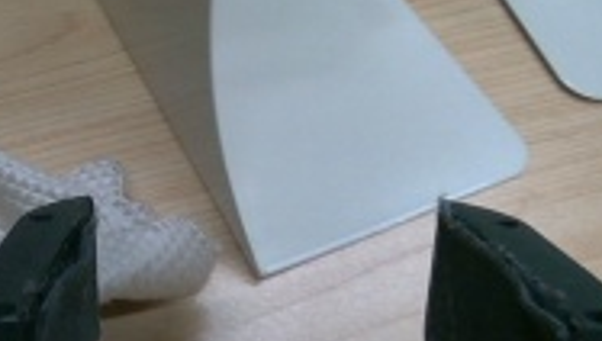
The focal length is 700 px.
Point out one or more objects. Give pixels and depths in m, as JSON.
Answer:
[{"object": "grey metal bookend", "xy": [320, 101], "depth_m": 0.194}]

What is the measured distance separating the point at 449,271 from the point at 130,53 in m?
0.122

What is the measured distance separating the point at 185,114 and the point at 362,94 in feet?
0.177

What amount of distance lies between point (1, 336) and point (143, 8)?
122mm

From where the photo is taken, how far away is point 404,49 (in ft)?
0.695

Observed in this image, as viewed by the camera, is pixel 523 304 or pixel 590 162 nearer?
pixel 523 304

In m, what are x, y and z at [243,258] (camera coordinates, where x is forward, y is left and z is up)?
(0.162, 0.014, -0.021)

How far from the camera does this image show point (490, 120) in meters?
0.201

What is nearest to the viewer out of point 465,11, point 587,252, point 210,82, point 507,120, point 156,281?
point 156,281

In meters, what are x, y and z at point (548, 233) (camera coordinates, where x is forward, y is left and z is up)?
(0.182, -0.060, -0.016)

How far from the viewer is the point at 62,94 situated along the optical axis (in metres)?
0.180

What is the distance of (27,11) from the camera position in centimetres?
19.4

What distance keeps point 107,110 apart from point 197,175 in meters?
0.031

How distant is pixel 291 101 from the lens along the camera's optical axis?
7.57 inches

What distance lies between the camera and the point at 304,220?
0.560 feet

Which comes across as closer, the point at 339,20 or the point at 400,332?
the point at 400,332

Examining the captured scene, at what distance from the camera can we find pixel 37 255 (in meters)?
0.079

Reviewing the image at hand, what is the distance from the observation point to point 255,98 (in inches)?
7.52
